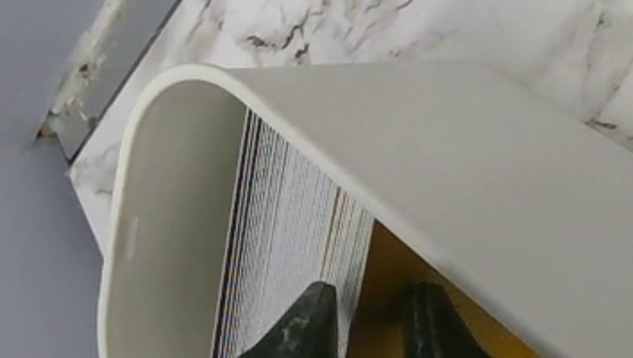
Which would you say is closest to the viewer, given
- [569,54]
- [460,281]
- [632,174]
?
[460,281]

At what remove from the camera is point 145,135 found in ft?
0.508

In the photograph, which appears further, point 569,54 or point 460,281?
point 569,54

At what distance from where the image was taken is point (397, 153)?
12.6 cm

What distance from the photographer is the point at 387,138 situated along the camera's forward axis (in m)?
0.129

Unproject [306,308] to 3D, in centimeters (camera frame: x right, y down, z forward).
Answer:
(-0.1, 2.1, 12.5)

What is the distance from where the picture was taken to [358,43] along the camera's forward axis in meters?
0.218

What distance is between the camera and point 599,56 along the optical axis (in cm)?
16.4

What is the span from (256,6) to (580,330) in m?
0.179

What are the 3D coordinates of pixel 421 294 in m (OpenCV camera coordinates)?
(0.018, 0.020, 0.130)

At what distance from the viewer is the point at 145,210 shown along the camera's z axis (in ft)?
0.530

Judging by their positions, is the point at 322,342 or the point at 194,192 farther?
the point at 194,192

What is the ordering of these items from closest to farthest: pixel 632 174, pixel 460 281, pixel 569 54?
pixel 460 281, pixel 632 174, pixel 569 54

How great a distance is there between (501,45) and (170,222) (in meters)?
0.087

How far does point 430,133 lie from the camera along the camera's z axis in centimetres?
13.6

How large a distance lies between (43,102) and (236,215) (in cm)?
25.7

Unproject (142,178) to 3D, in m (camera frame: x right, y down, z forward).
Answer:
(-0.034, 0.000, 0.159)

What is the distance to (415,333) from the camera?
0.372ft

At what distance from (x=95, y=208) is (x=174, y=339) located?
0.194 metres

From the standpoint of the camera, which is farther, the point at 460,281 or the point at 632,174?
the point at 632,174

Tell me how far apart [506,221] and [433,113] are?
0.036m

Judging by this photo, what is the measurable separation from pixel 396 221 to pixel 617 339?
0.111ft

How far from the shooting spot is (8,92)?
0.374m
